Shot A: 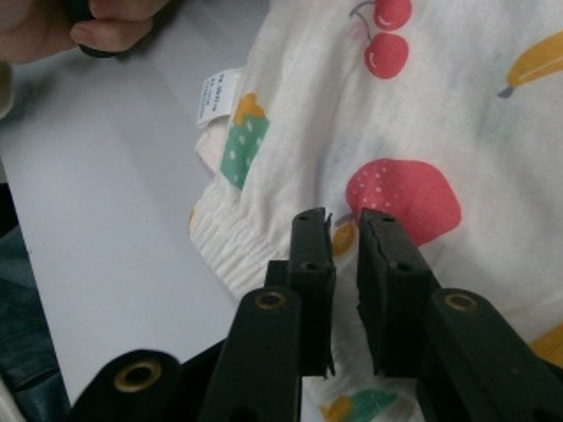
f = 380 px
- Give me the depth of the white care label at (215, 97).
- In camera coordinates, the white care label at (215, 97) has a depth of 16.6 cm.
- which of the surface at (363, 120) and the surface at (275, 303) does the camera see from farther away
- Comparing how far the surface at (363, 120) and the surface at (275, 303) are from the camera, the farther is the surface at (363, 120).
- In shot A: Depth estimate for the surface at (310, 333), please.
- From the lens, the surface at (310, 333) is about 7.4 cm away.
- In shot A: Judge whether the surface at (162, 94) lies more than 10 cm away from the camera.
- Yes
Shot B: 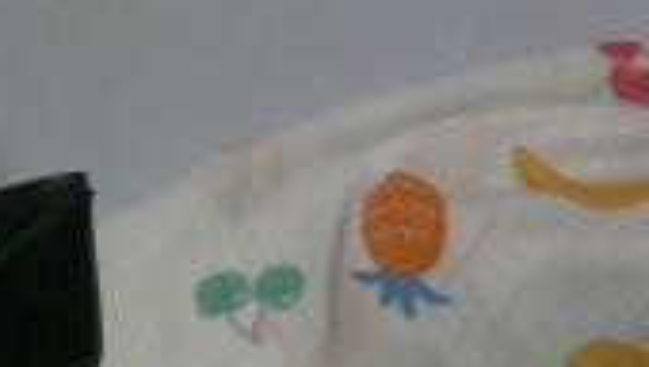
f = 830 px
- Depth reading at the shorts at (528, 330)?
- Along the camera's viewing axis, the shorts at (528, 330) are 20.1 cm out.
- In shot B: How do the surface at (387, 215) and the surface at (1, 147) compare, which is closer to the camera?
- For the surface at (387, 215) versus the surface at (1, 147), closer to the camera is the surface at (387, 215).
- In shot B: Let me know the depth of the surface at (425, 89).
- The depth of the surface at (425, 89) is 24.8 cm.
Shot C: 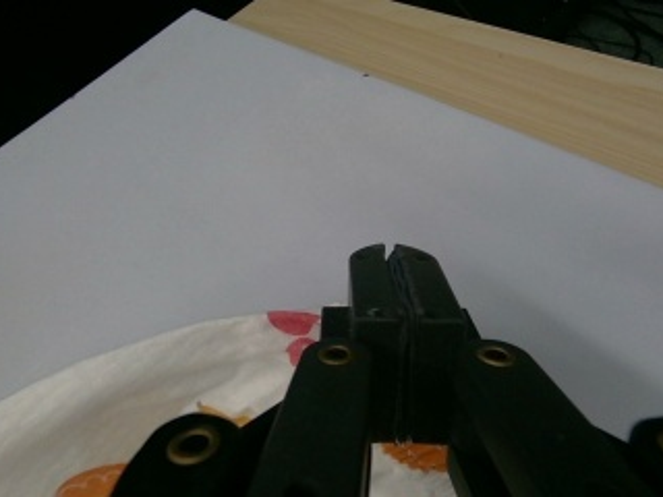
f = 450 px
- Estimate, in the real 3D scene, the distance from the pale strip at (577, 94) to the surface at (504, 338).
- The real-world distance between the pale strip at (577, 94) and the surface at (504, 338) is approximately 16.7 cm.
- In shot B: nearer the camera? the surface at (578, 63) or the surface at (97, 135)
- Of the surface at (578, 63) and the surface at (97, 135), the shallower in depth is the surface at (578, 63).
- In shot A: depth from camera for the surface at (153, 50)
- In camera coordinates, the surface at (153, 50) has a depth of 21.7 cm.
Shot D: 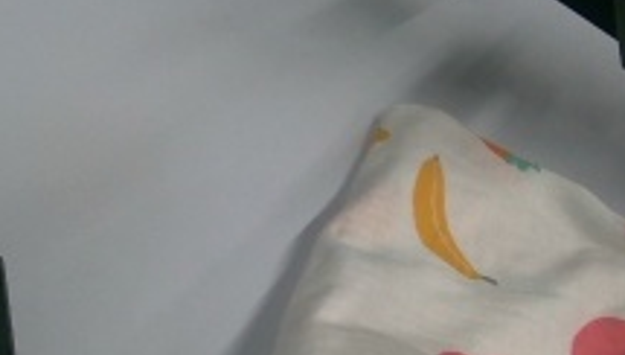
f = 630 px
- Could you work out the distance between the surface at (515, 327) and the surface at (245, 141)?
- The surface at (515, 327) and the surface at (245, 141) sit about 9.8 cm from each other.
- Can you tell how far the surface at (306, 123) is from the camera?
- Along the camera's viewing axis, the surface at (306, 123) is 22.4 cm out.
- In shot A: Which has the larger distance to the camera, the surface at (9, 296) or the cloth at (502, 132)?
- For the surface at (9, 296) versus the cloth at (502, 132), the deeper object is the surface at (9, 296).
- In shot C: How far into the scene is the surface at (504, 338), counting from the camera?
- From the lens, the surface at (504, 338) is about 16.2 cm away.
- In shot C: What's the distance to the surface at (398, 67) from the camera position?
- The camera's distance to the surface at (398, 67) comes out to 30.6 cm.
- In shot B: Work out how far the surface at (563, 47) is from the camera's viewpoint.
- The camera is separated from the surface at (563, 47) by 25.6 cm.
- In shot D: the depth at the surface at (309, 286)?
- The camera is separated from the surface at (309, 286) by 15.3 cm.
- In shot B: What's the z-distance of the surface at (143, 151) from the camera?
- The surface at (143, 151) sits 27.2 cm from the camera.
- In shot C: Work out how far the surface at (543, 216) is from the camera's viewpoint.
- The surface at (543, 216) lies at roughly 18.5 cm from the camera.
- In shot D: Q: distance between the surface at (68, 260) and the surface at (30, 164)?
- In the real scene, the surface at (68, 260) and the surface at (30, 164) are separated by 3.1 cm, point to point.
